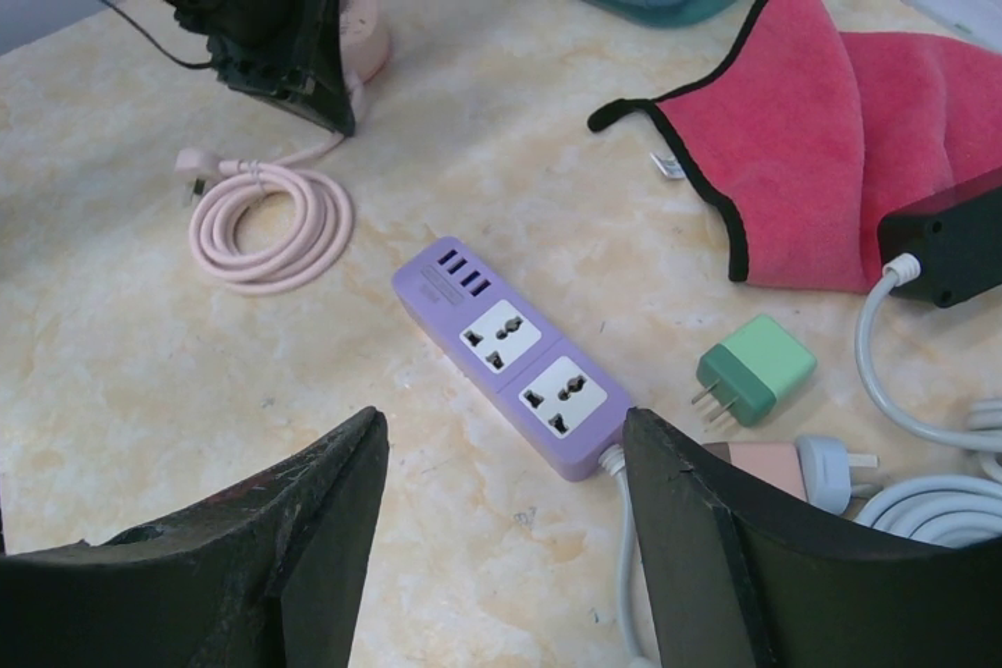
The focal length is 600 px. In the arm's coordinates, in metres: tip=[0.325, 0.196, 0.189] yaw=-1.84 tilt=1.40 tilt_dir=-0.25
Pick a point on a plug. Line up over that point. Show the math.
Plug: pixel (756, 368)
Spot straight below the gripper: (552, 555)
Gap right in the image ≈ 0.106 m
Gap up in the image ≈ 0.081 m
Image right, in the arm's axes = (cos(yaw), sin(yaw)) = (cos(-1.84), sin(-1.84)) = (-0.266, -0.964)
Image up, in the arm's axes = (-sin(yaw), cos(yaw)) = (0.964, -0.266)
Move = gap right × image right + gap up × image up = 0.106 × (-0.266, -0.964) + 0.081 × (0.964, -0.266) = (0.050, -0.124) m
Goal = tip + move = (0.325, 0.196) + (0.050, -0.124) = (0.375, 0.072) m
Distance to move = √(0.050² + (-0.124)²) = 0.134 m
Lined up to begin with (within 0.02 m)? 0.134 ≥ 0.02, so no
